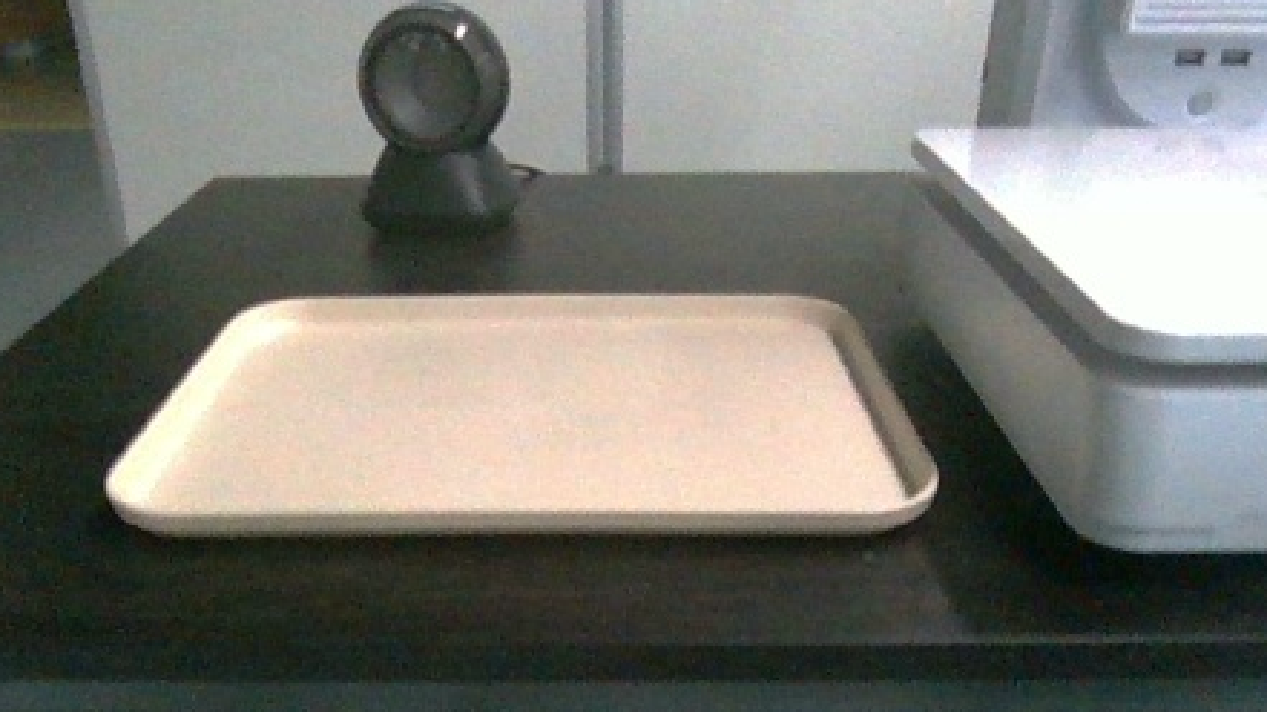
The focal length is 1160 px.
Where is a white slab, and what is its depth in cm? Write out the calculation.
Location: (334, 414)
Edges: (156, 414), (903, 414)
Size in the image = 903 − 156 = 747 px
Real size ≈ 30.1 cm
Distance = focal length × real size ÷ size in the image = 1160 × 30.1 ÷ 747 = 46.7 cm
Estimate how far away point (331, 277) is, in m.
0.66
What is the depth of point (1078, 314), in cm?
36.0
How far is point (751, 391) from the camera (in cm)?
50.8
